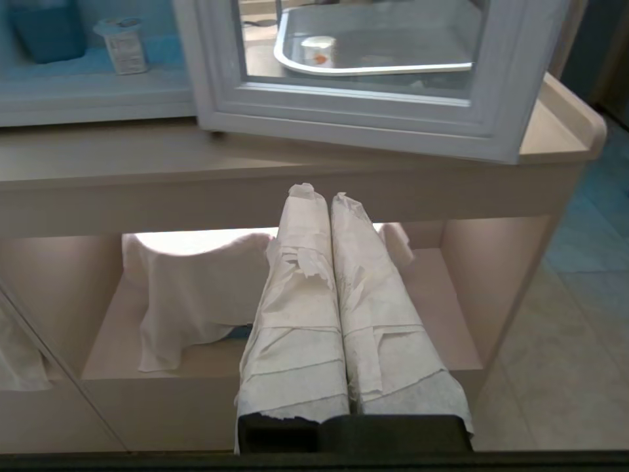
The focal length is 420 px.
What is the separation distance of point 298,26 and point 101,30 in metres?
0.394

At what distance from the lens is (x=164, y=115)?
0.579 metres

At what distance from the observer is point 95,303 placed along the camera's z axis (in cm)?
91.5

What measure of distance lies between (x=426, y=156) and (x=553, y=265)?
1.252 m

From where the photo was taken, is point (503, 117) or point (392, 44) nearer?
point (503, 117)

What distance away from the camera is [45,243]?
0.755 m

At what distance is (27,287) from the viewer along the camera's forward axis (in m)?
0.708

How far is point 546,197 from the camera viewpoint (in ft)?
1.863

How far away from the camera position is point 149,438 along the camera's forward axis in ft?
3.408

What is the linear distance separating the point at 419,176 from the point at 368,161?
68mm

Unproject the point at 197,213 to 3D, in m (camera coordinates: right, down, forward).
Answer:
(-0.153, -0.029, 0.556)

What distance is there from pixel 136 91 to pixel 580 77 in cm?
217.3

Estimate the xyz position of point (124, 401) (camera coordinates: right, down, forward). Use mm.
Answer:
(-412, 358, 905)

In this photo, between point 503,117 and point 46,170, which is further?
point 46,170

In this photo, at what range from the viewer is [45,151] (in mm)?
550

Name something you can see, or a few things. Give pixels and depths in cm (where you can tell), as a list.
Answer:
- open door [367, 85]
- fridge [66, 98]: 55.8 cm
- cup [124, 44]: 56.7 cm
- white pot [318, 50]: 62.1 cm

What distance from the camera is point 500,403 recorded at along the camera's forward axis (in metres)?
1.198

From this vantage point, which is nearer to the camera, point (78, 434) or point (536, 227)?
point (536, 227)
